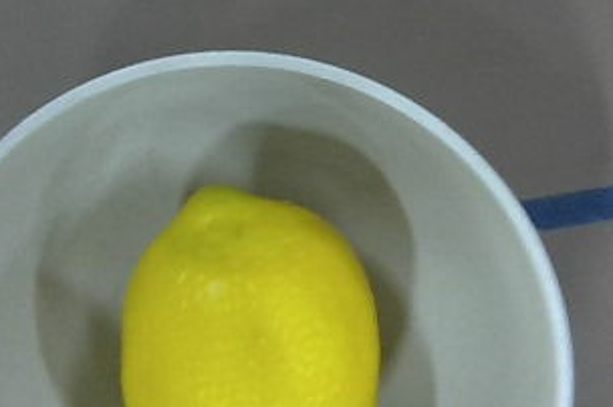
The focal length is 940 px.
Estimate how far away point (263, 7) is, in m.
0.271
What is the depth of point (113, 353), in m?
0.273
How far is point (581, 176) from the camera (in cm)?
27.3
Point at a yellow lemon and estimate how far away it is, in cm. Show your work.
Location: (249, 319)
Opposite edges: (121, 364), (378, 364)
Size in the image = 378 − 121 = 257 px
True size ≈ 6.6 cm
Depth = focal length × true size ÷ size in the image = 940 × 6.6 ÷ 257 = 24.1 cm
